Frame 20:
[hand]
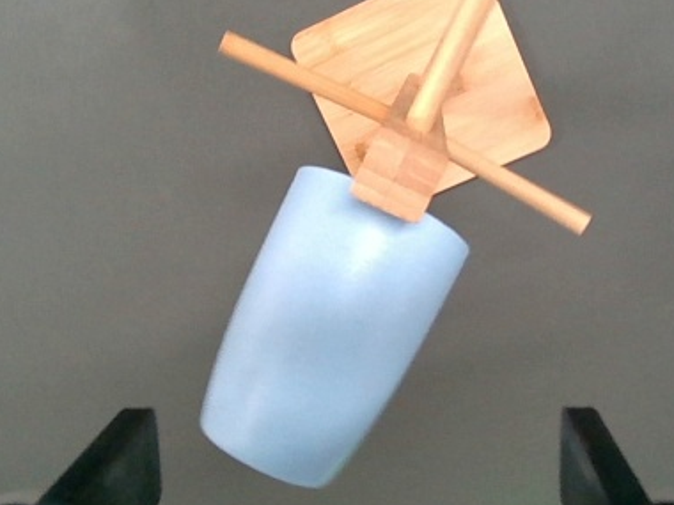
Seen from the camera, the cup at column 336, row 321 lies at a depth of 0.239 meters.
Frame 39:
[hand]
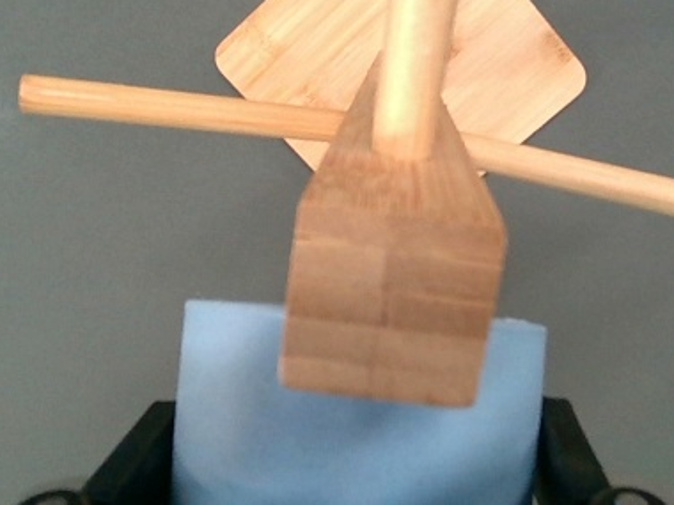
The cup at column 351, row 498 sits 0.119 meters from the camera.
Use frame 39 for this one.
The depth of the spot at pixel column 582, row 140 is 0.409 meters.
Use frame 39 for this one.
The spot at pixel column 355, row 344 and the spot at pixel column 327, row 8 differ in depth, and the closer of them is the spot at pixel column 355, row 344.
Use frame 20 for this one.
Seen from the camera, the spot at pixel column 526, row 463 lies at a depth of 0.622 meters.
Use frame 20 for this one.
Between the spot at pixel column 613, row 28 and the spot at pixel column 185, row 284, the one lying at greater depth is the spot at pixel column 185, row 284.
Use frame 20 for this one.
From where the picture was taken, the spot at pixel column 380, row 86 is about 0.533 meters away.
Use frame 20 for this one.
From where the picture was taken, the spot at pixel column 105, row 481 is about 0.132 meters away.
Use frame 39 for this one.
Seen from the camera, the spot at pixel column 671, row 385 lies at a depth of 0.456 meters.
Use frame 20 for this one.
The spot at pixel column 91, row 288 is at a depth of 0.625 meters.
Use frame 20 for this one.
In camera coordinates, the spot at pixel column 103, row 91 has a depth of 0.573 meters.
